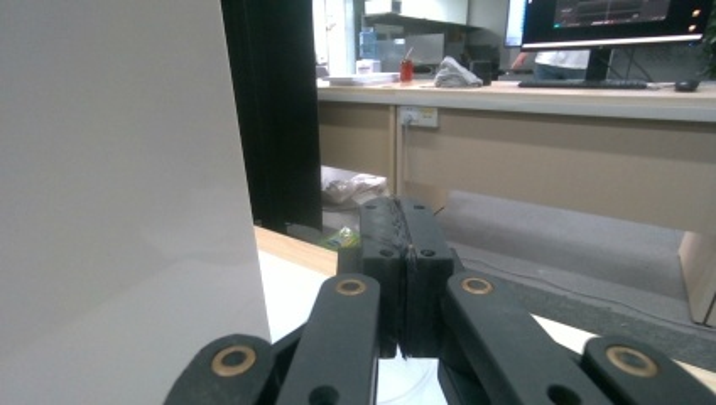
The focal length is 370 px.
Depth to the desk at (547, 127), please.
125.9cm
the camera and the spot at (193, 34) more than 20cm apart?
No
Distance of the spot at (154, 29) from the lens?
9.0cm
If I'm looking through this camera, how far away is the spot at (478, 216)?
210.6cm
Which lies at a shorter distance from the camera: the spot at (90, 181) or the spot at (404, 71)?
The spot at (90, 181)
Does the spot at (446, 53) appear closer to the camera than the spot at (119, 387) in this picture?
No
